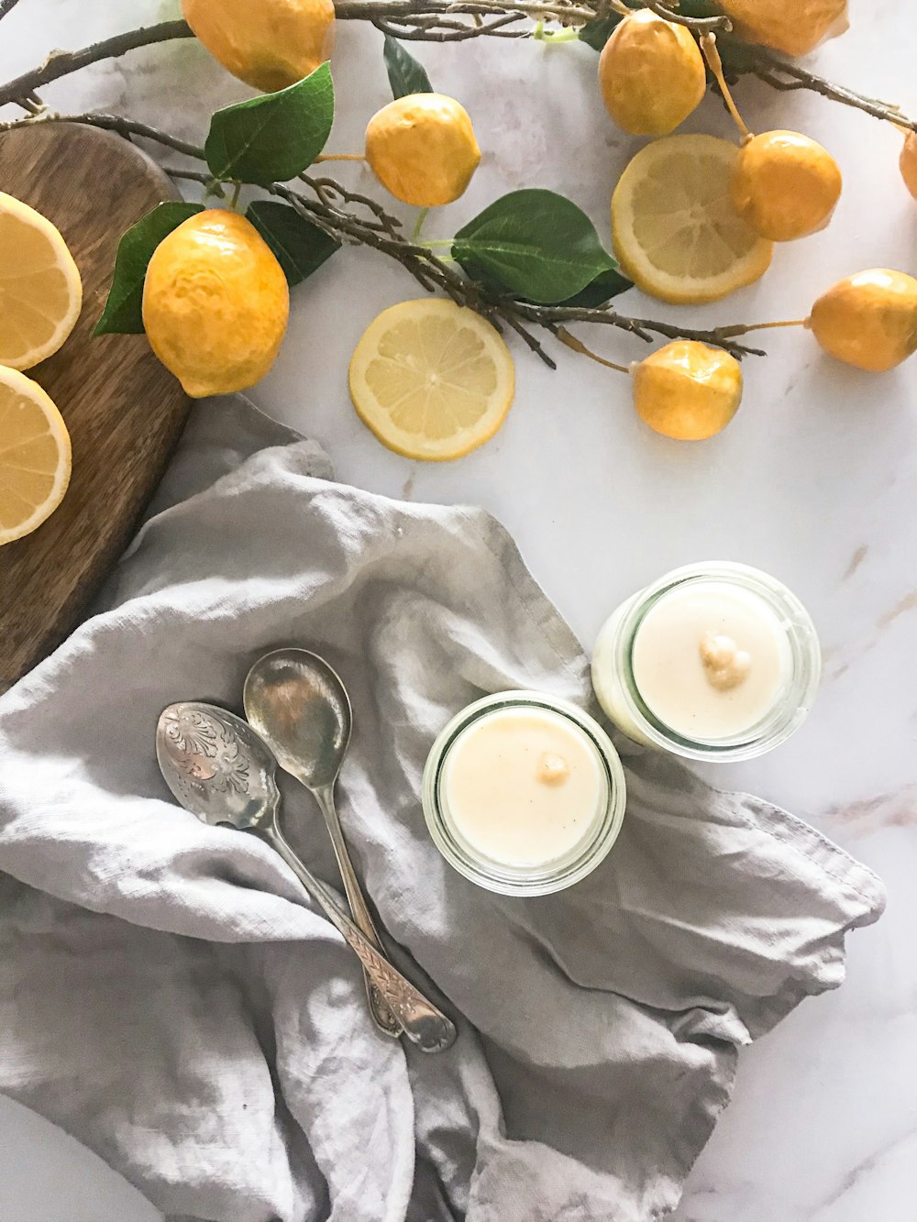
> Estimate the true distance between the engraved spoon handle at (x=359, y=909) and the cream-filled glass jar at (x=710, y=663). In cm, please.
about 14.8 centimeters
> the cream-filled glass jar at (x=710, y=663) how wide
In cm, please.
about 6.4 centimeters
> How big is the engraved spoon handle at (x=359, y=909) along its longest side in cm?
about 8.9 centimeters
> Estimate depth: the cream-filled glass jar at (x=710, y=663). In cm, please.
about 46.4 centimeters
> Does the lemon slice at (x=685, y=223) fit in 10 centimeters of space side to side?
yes
